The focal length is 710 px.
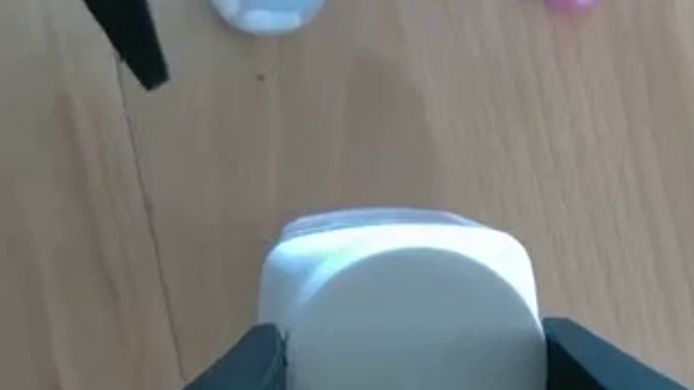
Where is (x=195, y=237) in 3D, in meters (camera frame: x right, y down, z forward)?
(-0.039, 0.011, 0.183)

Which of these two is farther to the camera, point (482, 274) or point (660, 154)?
point (660, 154)

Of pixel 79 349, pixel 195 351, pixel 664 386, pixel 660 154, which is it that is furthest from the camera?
pixel 79 349

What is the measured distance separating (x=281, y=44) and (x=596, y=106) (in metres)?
0.09

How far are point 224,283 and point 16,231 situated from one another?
17.8 centimetres

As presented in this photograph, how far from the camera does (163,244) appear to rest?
0.18 meters

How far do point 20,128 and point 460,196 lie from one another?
0.739 ft

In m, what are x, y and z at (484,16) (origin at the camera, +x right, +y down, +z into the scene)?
(0.038, -0.049, 0.200)

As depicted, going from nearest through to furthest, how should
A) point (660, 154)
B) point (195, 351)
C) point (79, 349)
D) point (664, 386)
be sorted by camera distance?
point (664, 386) < point (195, 351) < point (660, 154) < point (79, 349)

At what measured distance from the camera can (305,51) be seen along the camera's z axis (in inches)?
7.57

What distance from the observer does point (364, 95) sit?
19.2cm

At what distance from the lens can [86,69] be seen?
13.10 inches

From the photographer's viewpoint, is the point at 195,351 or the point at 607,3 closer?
the point at 195,351

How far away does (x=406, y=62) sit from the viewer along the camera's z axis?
0.640 ft

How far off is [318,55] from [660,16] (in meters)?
0.10

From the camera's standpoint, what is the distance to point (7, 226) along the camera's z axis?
316 millimetres

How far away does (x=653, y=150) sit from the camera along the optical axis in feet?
0.66

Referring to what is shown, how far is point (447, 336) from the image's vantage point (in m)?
0.10

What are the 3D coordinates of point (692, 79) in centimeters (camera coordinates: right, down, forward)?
(10.0, -3.3, 20.7)

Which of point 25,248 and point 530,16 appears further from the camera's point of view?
point 25,248

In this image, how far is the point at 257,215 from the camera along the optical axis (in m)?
0.18

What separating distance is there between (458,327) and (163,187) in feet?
0.36

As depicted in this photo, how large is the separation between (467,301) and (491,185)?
10.3 cm
